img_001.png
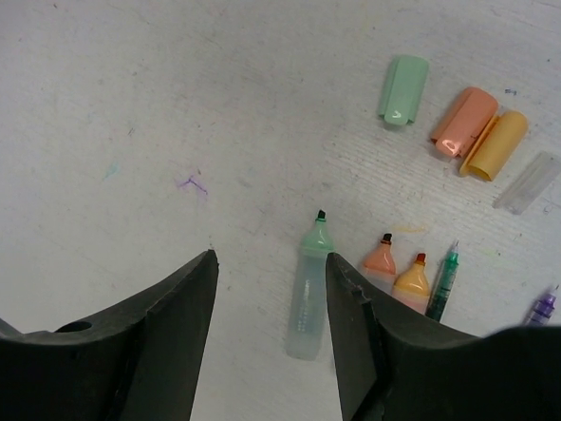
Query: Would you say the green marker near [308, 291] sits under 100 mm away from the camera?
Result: Nope
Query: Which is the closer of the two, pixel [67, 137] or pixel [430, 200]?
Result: pixel [430, 200]
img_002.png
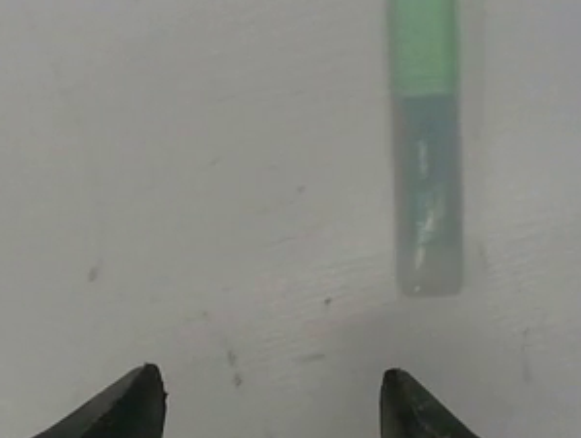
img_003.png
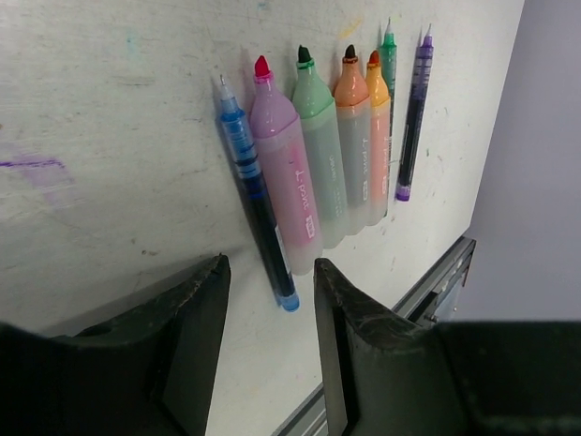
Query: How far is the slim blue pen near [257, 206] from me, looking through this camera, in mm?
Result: 150
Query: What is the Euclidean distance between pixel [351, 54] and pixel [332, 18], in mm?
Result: 18
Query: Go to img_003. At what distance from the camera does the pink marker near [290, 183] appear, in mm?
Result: 153
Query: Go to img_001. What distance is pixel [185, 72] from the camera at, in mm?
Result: 283
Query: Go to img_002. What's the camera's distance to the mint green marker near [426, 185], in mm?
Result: 280
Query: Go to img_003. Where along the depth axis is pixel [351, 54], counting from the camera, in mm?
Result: 172
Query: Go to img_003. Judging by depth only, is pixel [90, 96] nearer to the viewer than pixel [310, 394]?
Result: Yep
